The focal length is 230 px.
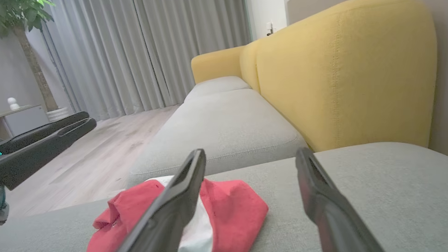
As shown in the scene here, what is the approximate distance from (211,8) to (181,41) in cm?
64.4

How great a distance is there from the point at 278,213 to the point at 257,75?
1410 millimetres

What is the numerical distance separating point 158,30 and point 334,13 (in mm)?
3360

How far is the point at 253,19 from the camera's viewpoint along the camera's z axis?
3.03 m

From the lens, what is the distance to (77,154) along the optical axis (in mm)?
2205

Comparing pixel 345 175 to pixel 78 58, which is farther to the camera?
pixel 78 58

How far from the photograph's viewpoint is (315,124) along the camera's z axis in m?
0.66

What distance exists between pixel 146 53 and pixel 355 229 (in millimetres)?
3858

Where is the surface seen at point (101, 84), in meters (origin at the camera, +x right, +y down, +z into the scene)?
(-1.838, -0.630, 3.676)

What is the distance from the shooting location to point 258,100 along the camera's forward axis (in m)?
1.19

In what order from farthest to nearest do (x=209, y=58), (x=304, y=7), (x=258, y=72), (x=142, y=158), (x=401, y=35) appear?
1. (x=209, y=58)
2. (x=258, y=72)
3. (x=304, y=7)
4. (x=142, y=158)
5. (x=401, y=35)

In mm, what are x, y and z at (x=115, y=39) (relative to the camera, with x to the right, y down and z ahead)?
(-1563, -1247, 3518)

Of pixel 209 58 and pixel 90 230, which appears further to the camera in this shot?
pixel 209 58

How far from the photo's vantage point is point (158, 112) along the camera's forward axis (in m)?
3.49

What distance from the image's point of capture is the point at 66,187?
1.55 m

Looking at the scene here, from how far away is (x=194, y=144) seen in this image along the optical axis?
73.2 centimetres

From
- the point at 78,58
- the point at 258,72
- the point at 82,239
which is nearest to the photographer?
the point at 82,239

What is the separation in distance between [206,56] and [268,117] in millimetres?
2325

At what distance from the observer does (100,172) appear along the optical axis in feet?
5.48

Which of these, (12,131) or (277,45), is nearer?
(277,45)

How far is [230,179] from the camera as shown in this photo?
436 mm

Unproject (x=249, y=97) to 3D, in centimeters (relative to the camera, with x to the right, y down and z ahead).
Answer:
(14.2, -15.6, 125.8)

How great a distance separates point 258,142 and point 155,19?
3367mm
